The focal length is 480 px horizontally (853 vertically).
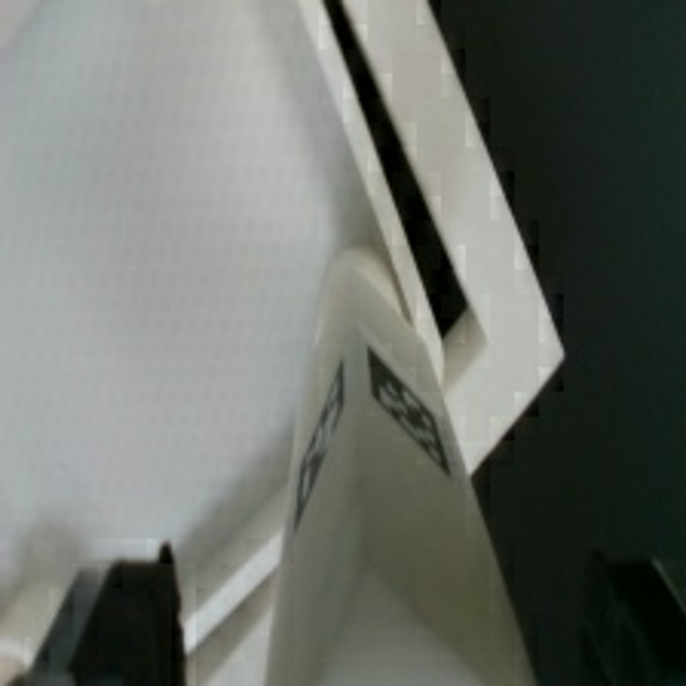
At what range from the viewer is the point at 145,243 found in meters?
0.19

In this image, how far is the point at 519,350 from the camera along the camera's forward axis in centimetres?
17.9

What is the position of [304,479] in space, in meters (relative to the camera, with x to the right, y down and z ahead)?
(-0.010, 0.019, 0.115)

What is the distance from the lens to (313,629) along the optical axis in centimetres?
6.8

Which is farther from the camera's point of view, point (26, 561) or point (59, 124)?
point (26, 561)

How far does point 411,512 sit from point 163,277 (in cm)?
14.9

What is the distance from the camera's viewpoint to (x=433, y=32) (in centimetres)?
16.3

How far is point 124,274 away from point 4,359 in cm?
5.5

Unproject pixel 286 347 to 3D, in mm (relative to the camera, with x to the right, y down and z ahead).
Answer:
(-26, 2, 200)

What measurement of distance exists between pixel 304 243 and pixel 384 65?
5.1 cm

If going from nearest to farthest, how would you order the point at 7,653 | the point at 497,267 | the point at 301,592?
the point at 301,592 → the point at 497,267 → the point at 7,653

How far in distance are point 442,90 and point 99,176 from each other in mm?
131

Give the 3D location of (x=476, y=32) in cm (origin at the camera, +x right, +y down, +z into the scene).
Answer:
(5.0, -6.7, 18.8)

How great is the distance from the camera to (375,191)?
0.552ft

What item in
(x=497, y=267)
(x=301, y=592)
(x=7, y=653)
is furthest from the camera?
(x=7, y=653)

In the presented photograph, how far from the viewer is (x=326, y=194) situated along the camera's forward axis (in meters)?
0.19

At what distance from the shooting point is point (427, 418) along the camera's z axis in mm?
113

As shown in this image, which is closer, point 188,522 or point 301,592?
point 301,592

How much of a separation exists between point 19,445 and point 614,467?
0.841ft

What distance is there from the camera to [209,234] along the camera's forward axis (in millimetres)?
192

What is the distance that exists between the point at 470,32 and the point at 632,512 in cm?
14.0

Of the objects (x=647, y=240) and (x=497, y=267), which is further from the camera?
(x=647, y=240)

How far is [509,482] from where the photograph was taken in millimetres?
215
